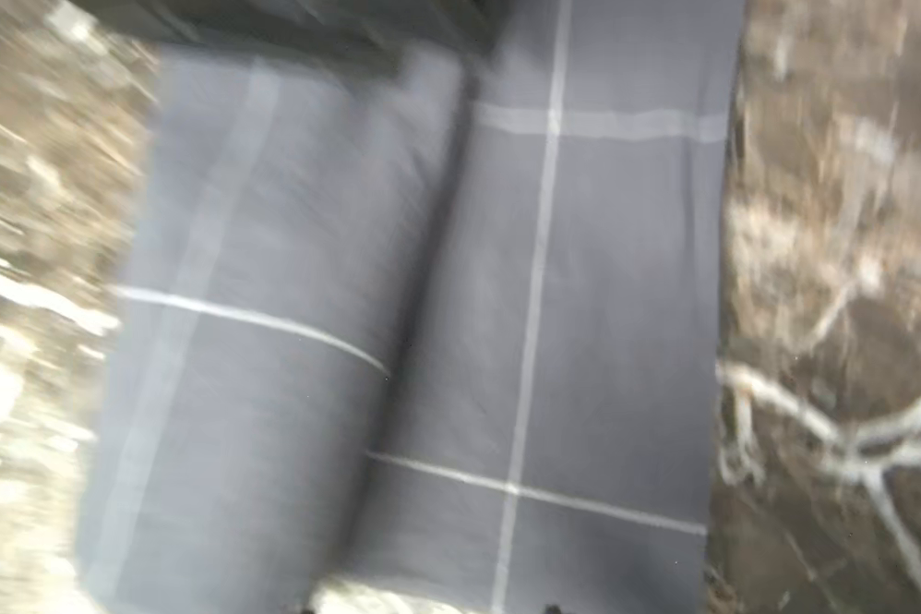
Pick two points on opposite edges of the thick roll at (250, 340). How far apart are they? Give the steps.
Actual size: about 6.7 cm
Edge pixels: (121, 317), (387, 366)
Size in the image = sqrt((387 - 121)^2 + (366 - 317)^2) = 270 px
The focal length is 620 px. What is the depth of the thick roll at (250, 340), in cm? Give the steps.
Depth = focal length * actual size / size in the image = 620 * 6.7 / 270 = 15.4 cm
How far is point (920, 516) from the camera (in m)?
0.147
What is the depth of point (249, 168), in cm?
15.2
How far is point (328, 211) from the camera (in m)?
0.149
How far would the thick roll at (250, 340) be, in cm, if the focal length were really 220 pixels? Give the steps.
Depth = focal length * actual size / size in the image = 220 * 6.7 / 270 = 5.5 cm
